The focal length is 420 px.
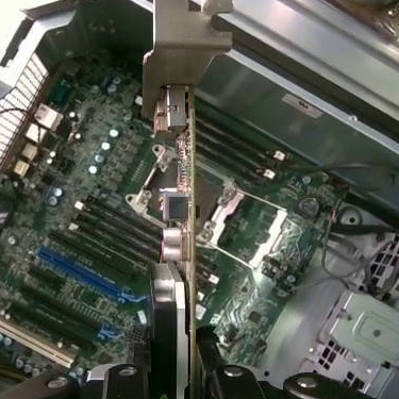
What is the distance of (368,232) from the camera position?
463 millimetres

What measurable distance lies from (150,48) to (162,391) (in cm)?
30.2

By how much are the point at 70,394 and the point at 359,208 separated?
0.421 m

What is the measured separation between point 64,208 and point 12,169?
0.203ft

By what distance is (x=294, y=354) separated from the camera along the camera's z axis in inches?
17.68

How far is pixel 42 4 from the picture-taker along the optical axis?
0.856 feet

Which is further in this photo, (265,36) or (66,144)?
(265,36)

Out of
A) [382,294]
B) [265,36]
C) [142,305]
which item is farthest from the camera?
[265,36]

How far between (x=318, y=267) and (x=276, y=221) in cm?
9.2

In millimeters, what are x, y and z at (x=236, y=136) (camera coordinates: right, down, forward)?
(36, -62, 426)

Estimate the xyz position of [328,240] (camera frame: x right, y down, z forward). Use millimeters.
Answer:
(132, 43, 452)

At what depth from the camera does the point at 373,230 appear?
1.517 feet

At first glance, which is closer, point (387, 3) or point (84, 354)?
point (84, 354)

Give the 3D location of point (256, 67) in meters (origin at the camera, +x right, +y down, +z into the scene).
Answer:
(0.036, -0.085, 0.279)

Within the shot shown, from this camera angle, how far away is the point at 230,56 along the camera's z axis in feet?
0.906

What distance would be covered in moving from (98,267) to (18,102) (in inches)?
6.76

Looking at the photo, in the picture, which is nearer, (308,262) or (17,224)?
(17,224)

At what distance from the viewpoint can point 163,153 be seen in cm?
41.2

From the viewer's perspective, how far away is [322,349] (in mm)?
447

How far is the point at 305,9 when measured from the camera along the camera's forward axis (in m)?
0.467

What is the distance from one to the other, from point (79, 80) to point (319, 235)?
0.286 meters

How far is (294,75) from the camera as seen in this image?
283 millimetres

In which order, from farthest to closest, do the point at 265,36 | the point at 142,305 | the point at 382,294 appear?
the point at 265,36, the point at 142,305, the point at 382,294
